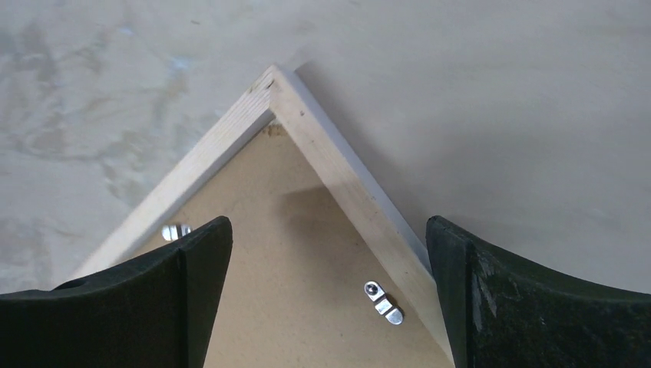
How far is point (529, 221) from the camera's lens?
136 mm

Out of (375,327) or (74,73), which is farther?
(74,73)

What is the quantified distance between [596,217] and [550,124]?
0.04 meters

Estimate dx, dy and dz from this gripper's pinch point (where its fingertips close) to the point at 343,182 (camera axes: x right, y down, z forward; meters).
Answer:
(0.007, -0.018, 0.004)

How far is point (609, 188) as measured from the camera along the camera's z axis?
4.93 inches

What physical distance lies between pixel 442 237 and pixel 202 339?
0.10 metres

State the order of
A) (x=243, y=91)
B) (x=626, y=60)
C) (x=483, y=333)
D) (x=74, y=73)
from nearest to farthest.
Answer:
(x=483, y=333), (x=626, y=60), (x=243, y=91), (x=74, y=73)

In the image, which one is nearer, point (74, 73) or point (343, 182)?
point (343, 182)

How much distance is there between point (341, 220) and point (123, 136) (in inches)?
6.15

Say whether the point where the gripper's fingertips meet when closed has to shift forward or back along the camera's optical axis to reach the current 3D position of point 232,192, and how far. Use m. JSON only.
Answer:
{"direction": "forward", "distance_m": 0.037}

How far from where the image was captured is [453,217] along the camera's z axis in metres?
0.15

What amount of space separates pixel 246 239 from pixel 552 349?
0.499 feet

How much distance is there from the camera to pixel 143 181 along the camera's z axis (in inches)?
8.38

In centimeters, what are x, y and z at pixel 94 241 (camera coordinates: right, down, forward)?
(-17.1, 3.7, 23.7)

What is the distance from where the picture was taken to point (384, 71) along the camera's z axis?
0.15 metres

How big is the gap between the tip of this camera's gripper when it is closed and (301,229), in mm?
28

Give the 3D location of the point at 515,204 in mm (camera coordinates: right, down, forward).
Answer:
(76, 6, 137)

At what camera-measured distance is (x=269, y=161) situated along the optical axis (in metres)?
0.18

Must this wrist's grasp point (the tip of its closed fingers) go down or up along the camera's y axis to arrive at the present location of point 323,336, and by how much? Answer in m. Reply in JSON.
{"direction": "down", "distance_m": 0.063}

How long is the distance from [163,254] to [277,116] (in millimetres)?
88

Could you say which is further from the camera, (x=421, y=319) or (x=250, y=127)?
(x=250, y=127)

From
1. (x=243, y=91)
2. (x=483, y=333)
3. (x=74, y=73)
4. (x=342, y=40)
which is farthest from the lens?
(x=74, y=73)

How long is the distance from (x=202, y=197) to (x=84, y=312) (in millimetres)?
140

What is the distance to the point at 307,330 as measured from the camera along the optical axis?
7.04 inches

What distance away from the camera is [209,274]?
0.12 m

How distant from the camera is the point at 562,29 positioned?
0.409 feet

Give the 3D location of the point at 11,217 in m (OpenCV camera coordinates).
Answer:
(-0.265, 0.023, 0.272)
